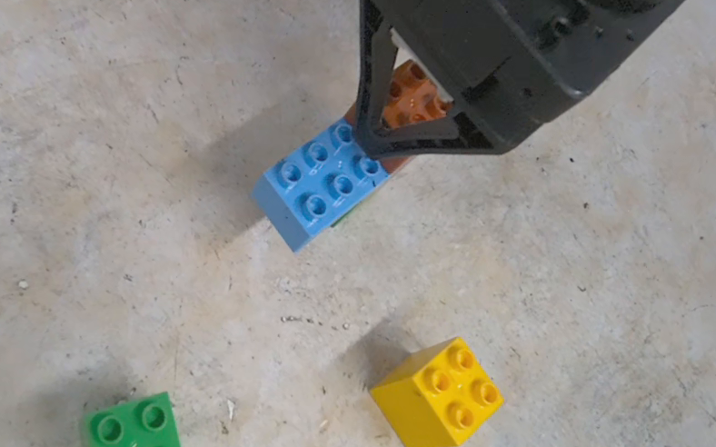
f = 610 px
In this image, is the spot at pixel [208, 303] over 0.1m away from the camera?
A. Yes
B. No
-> A.
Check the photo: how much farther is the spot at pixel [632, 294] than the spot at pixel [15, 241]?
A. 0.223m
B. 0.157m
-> B.
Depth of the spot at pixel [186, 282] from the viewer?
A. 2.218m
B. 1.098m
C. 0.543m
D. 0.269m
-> D.
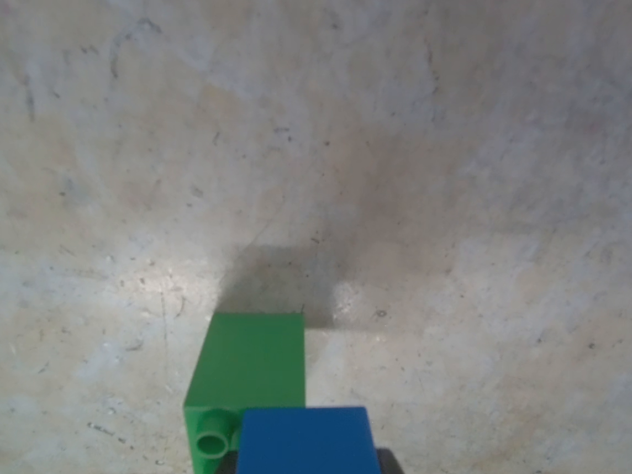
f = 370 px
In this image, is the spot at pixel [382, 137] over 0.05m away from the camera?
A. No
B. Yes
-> B.
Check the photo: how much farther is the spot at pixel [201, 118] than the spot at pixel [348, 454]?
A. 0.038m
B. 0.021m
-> B.
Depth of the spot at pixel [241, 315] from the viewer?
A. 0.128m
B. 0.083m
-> A.
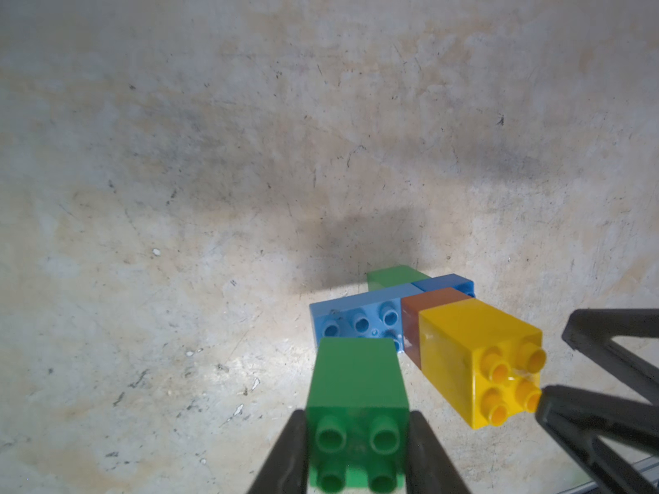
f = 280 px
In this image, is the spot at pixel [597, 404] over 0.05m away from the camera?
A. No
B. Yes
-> B.
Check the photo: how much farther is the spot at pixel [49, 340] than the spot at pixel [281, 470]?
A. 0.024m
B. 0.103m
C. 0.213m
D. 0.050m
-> B.
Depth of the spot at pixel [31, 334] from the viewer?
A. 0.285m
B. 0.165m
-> B.
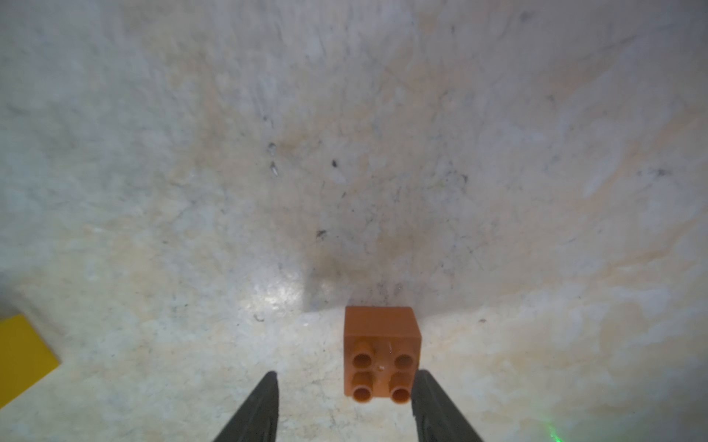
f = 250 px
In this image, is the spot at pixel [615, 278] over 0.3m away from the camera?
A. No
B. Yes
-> A.
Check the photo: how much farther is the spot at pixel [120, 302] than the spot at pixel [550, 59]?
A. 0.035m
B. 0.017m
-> A.
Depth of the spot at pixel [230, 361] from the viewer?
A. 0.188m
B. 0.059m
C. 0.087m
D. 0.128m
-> D.
